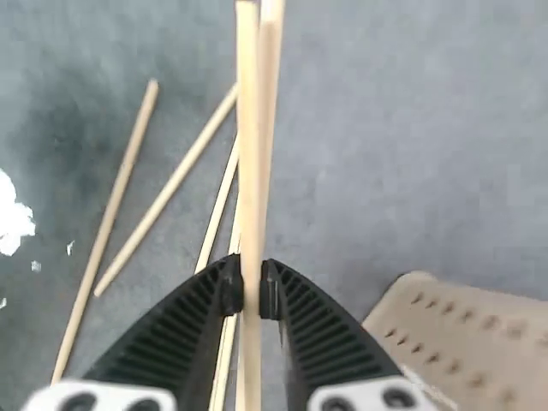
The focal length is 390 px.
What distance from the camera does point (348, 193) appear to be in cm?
27.9

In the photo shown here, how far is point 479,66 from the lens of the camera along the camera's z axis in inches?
11.99

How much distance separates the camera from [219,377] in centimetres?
24.9

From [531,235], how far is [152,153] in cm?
28.7

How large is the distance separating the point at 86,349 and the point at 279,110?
0.664 feet

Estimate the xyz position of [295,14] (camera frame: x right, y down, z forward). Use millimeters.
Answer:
(19, -140, 289)

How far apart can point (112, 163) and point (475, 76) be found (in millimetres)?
277

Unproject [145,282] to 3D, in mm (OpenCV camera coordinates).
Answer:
(-81, 52, 253)

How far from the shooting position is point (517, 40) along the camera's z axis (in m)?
0.312

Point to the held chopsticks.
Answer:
(249,171)

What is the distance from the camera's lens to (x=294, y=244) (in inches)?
10.62

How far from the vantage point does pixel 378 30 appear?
295mm

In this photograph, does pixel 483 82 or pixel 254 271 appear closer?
pixel 254 271

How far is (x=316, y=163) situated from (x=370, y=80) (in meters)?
0.077

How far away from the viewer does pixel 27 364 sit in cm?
24.0

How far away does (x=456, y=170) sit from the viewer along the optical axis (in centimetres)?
29.3
